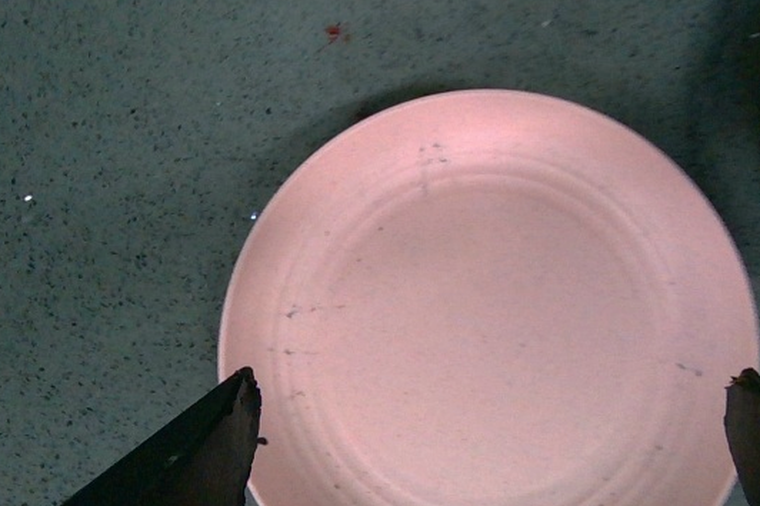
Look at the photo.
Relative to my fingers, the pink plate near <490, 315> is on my right.
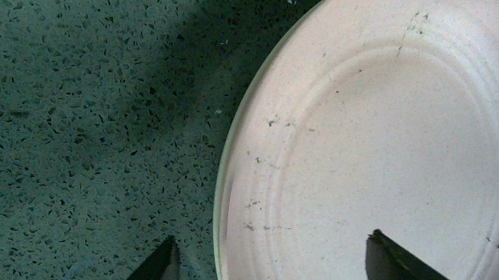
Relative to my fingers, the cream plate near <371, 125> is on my right.
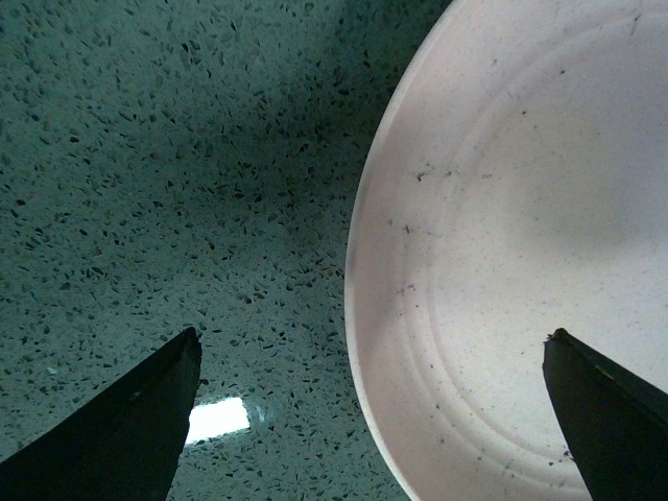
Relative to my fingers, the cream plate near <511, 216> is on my right.
